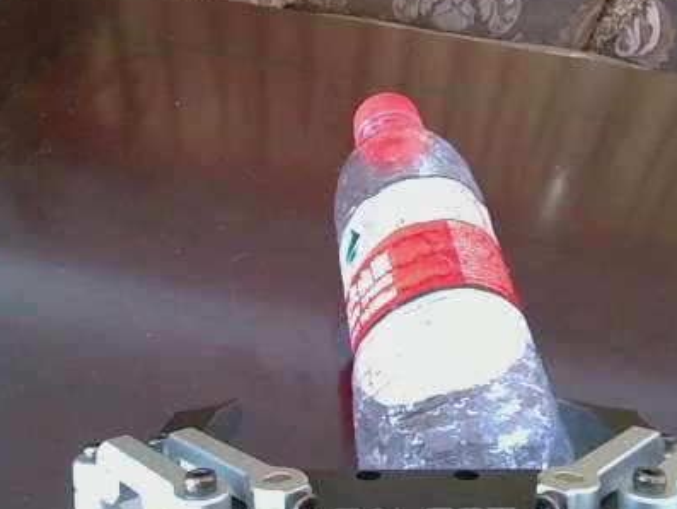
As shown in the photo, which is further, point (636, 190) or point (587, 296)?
point (636, 190)

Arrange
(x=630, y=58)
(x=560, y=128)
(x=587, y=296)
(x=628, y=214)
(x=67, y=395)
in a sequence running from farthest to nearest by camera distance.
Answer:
(x=630, y=58) → (x=560, y=128) → (x=628, y=214) → (x=587, y=296) → (x=67, y=395)

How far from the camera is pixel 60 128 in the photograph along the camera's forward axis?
35.9 cm

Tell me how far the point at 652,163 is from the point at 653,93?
0.259 ft

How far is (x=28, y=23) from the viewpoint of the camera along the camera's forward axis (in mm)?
437

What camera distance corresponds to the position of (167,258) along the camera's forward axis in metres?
0.298

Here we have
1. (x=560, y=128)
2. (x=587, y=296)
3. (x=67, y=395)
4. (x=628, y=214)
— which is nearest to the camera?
(x=67, y=395)

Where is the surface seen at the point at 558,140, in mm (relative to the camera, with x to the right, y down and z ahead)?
(124, -64, 374)

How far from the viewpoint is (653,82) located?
42.6 centimetres

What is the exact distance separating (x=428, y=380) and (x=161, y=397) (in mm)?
111

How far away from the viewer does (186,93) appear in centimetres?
38.8

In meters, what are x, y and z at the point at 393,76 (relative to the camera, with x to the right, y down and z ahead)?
(0.034, -0.110, 0.413)

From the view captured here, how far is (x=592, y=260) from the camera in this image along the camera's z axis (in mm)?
309

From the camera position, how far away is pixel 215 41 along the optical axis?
1.413 ft

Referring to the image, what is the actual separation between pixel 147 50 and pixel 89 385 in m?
0.243

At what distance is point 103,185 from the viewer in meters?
0.330

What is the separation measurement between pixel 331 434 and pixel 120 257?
0.126m

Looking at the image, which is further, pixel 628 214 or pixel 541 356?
pixel 628 214

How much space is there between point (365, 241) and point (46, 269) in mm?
146

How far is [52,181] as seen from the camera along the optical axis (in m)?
0.330

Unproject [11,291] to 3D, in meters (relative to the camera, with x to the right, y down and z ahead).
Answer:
(-0.135, 0.015, 0.281)

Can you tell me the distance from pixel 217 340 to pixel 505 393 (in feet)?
0.414

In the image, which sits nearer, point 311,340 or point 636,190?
point 311,340
